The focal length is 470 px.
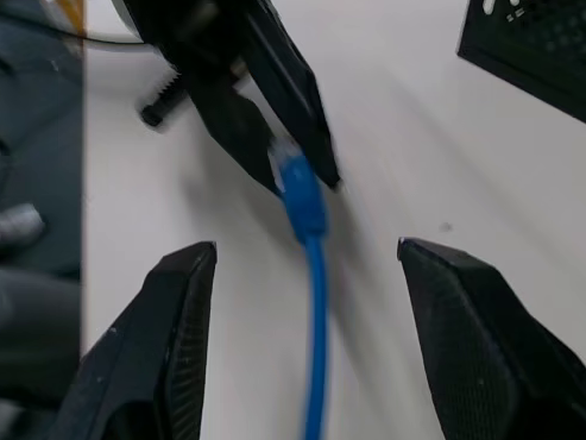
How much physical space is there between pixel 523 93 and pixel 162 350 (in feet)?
0.85

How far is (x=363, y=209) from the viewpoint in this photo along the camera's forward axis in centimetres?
21.9

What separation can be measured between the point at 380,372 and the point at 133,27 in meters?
0.16

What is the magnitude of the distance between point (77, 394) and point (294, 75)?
11.9cm

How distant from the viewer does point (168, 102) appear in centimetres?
19.8

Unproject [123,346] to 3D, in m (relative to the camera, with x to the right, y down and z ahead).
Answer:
(-0.024, 0.018, 0.065)

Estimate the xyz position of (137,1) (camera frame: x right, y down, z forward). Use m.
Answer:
(-0.055, -0.077, 0.161)

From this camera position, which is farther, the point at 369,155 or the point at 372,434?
the point at 369,155

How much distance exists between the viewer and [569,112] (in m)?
0.25

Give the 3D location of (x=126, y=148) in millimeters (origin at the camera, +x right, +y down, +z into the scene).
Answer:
(-92, -40, 254)

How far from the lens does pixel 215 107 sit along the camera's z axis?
0.17 metres

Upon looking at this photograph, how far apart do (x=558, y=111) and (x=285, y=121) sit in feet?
0.57

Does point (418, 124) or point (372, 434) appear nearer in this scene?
point (372, 434)

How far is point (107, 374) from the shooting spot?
2.43 inches

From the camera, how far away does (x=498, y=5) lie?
246mm

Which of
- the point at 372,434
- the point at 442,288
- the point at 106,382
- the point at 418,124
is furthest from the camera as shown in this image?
the point at 418,124

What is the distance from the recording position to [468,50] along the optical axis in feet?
0.91

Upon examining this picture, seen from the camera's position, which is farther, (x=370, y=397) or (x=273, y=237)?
(x=273, y=237)

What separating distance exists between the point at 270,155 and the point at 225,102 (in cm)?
2.9

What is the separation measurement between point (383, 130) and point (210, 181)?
0.307 ft

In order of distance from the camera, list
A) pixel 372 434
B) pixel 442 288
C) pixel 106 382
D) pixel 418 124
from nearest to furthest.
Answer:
pixel 106 382 → pixel 442 288 → pixel 372 434 → pixel 418 124

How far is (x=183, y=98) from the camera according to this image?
19.7 centimetres

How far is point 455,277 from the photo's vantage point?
79mm
